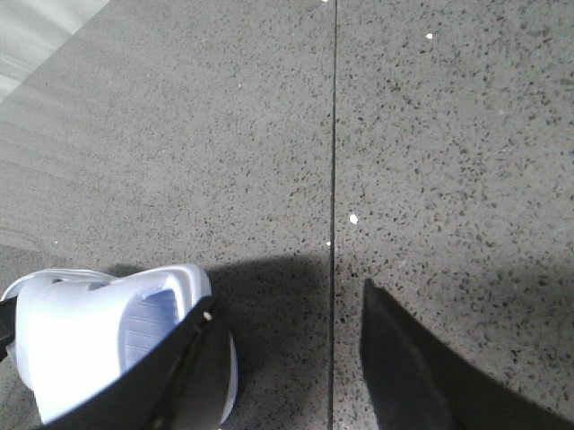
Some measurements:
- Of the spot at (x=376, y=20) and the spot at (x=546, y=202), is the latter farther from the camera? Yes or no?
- no
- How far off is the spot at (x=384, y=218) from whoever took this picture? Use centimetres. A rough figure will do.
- 24 cm
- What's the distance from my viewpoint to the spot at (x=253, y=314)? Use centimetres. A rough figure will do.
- 28 cm
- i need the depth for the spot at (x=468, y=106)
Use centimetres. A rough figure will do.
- 23 cm
